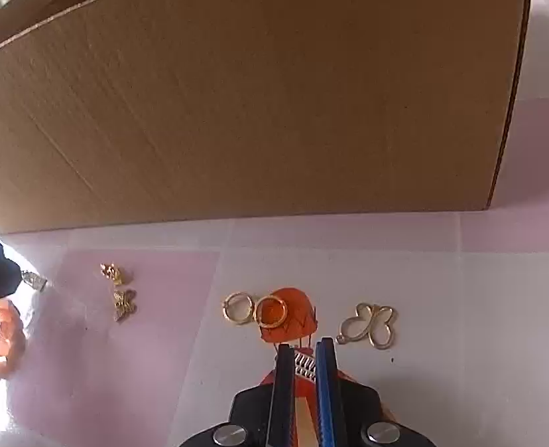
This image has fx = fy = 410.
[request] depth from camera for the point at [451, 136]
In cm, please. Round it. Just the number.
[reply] 12
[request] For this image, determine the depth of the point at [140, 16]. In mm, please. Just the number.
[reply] 102
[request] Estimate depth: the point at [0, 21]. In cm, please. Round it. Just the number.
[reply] 23
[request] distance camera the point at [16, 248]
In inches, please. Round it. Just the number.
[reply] 9
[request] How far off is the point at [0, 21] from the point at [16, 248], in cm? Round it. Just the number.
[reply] 17
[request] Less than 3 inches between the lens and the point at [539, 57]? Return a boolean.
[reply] false
